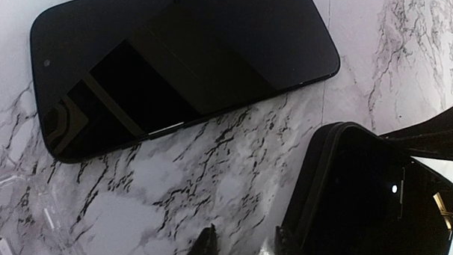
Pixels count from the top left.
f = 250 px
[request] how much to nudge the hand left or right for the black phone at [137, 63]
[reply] left by 4.4 cm
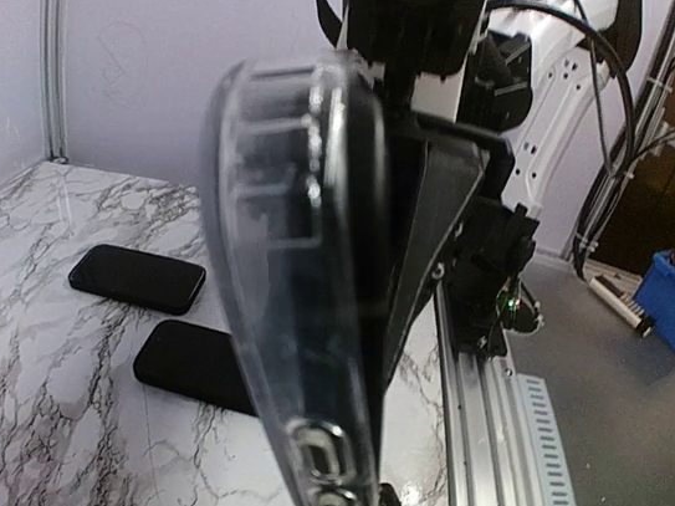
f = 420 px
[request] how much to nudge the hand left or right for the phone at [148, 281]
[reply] left by 21.3 cm
